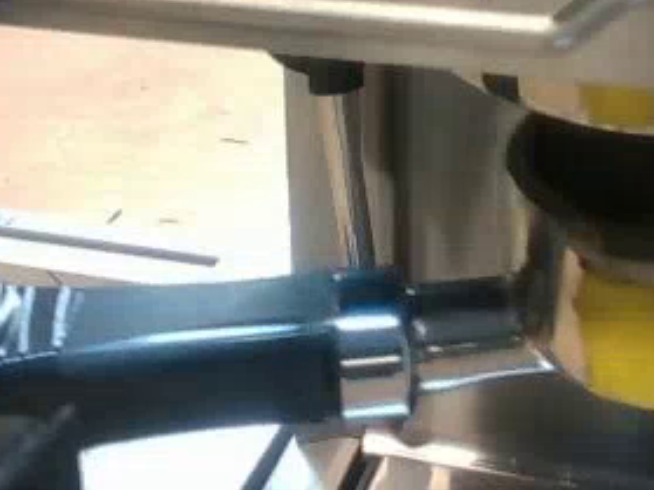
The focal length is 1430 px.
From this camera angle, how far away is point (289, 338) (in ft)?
0.769

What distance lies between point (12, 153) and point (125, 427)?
413 millimetres

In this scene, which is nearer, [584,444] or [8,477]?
[8,477]

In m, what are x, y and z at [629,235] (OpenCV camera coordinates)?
(0.045, -0.001, 0.209)

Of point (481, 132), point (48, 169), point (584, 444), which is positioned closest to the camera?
point (481, 132)

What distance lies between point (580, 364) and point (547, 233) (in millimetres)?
23

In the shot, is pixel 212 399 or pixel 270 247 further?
pixel 270 247

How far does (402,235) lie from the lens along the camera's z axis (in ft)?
1.088

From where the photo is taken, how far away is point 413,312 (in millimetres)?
240

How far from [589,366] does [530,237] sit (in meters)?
0.022

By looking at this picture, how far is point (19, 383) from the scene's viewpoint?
0.233m

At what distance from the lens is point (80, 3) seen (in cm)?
18.9

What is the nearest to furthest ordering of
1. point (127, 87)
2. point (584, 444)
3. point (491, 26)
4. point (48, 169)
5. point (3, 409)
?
1. point (491, 26)
2. point (3, 409)
3. point (584, 444)
4. point (48, 169)
5. point (127, 87)

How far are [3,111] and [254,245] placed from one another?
0.242 m

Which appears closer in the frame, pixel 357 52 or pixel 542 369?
pixel 357 52

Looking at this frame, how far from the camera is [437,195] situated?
0.322 meters

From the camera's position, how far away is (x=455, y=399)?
1.163ft

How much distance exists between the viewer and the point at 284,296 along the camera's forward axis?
0.244m

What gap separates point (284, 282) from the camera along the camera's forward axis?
0.812ft

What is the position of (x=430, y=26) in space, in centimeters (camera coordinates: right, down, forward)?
(1.2, -2.6, 17.1)

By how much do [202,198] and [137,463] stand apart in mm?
219

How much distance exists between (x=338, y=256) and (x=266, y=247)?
120 millimetres

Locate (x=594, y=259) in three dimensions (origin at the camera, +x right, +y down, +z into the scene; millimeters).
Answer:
(40, 2, 213)
